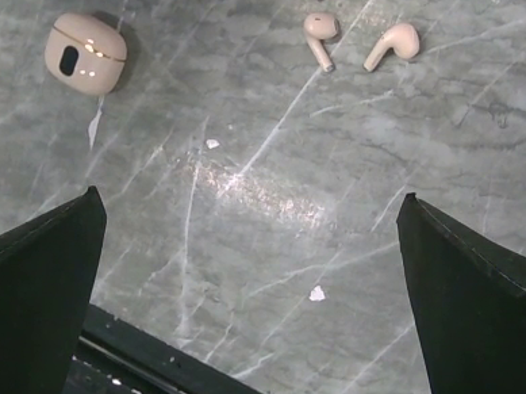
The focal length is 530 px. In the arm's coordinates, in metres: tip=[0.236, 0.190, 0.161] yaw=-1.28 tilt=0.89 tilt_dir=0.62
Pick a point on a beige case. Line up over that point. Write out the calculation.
Beige case: at (85, 50)
Where the gripper would land: (365, 164)
Offset right in the picture ≈ -0.163 m
Offset up in the picture ≈ 0.066 m
Picture right, in the arm's axes = (cos(yaw), sin(yaw)) = (cos(-1.28), sin(-1.28)) = (0.287, -0.958)
Picture up, in the arm's axes = (-sin(yaw), cos(yaw)) = (0.958, 0.287)
Move = offset right * picture right + offset up * picture up = -0.163 * (0.287, -0.958) + 0.066 * (0.958, 0.287) = (0.016, 0.175) m
Target = tip + move = (0.236, 0.190) + (0.016, 0.175) = (0.252, 0.365) m
Distance to move = sqrt(0.016^2 + 0.175^2) = 0.176 m
Lined up to begin with (within 0.02 m)? 0.176 >= 0.02, so no
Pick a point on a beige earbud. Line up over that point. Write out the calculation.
Beige earbud: at (400, 37)
Where the gripper would land: (365, 164)
Offset right in the picture ≈ 0.020 m
Offset up in the picture ≈ 0.066 m
Picture right, in the arm's axes = (cos(yaw), sin(yaw)) = (cos(-1.28), sin(-1.28)) = (0.287, -0.958)
Picture up, in the arm's axes = (-sin(yaw), cos(yaw)) = (0.958, 0.287)
Move = offset right * picture right + offset up * picture up = 0.020 * (0.287, -0.958) + 0.066 * (0.958, 0.287) = (0.069, 0.000) m
Target = tip + move = (0.236, 0.190) + (0.069, 0.000) = (0.305, 0.190) m
Distance to move = sqrt(0.069^2 + 0.000^2) = 0.069 m
Lined up to begin with (within 0.02 m)? 0.069 >= 0.02, so no
